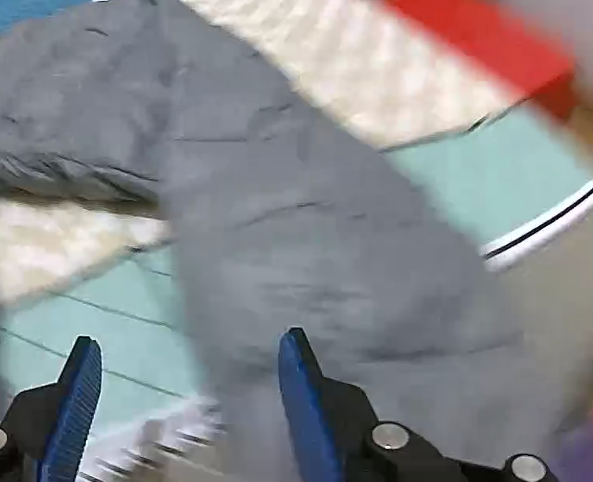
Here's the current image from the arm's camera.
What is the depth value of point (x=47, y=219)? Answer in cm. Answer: Close to 23.2 cm.
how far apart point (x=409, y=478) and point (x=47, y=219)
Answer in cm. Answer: Roughly 22.7 cm.
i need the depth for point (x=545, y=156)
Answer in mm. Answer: I'd estimate 291 mm.
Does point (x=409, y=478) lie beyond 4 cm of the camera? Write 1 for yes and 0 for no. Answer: 1
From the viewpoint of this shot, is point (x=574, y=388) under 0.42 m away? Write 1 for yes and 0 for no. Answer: 1
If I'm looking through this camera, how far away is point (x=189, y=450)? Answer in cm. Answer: Close to 15.8 cm.
